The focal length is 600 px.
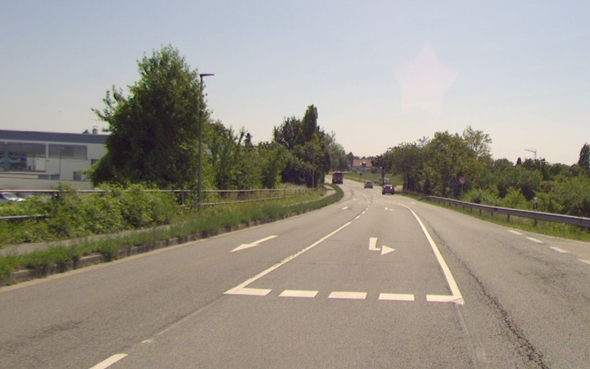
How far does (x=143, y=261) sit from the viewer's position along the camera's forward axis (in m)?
12.1

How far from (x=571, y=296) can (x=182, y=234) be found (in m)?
10.6

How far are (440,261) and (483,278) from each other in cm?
209

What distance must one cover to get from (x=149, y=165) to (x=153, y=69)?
4254mm

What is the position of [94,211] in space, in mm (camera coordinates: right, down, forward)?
(-5490, 742, 17046)

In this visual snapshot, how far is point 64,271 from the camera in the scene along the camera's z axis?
10.7m

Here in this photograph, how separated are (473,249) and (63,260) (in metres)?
9.32

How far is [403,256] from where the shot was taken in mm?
12849

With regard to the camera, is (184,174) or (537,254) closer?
(537,254)

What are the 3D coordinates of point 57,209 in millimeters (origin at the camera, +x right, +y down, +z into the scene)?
(-5990, 617, 15780)

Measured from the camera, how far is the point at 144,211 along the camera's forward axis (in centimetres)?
1965

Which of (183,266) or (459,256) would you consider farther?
(459,256)

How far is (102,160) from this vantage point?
1070 inches

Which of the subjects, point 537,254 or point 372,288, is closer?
point 372,288

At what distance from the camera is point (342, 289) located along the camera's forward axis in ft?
28.3

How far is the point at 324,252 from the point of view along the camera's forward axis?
13679 millimetres

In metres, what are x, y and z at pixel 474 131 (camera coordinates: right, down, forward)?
(20.32, -5.78, 66.39)

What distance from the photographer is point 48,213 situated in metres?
15.7

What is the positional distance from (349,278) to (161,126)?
58.4ft

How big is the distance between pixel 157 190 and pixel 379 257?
11.5m

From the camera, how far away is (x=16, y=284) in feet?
30.7

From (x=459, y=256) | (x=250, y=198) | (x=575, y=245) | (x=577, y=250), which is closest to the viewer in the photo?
(x=459, y=256)

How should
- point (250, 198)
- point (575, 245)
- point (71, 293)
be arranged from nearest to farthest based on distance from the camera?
1. point (71, 293)
2. point (575, 245)
3. point (250, 198)
